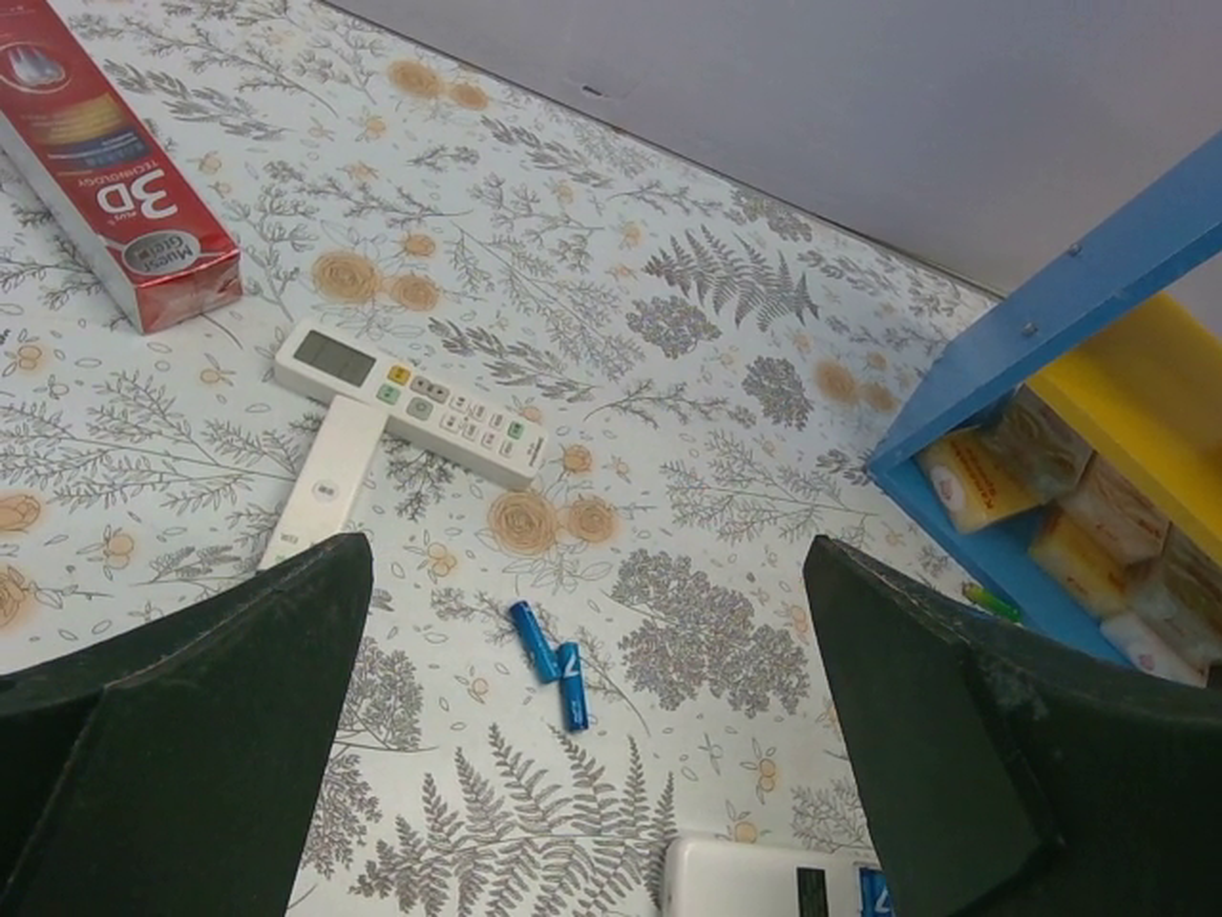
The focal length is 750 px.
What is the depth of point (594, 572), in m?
0.415
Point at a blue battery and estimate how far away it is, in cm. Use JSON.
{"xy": [541, 654], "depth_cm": 37.4}
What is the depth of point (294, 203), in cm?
45.4
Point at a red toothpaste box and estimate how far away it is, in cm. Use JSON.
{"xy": [149, 239], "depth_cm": 36.4}
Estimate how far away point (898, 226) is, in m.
0.691
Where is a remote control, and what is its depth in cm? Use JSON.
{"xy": [325, 363], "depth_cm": 39.0}
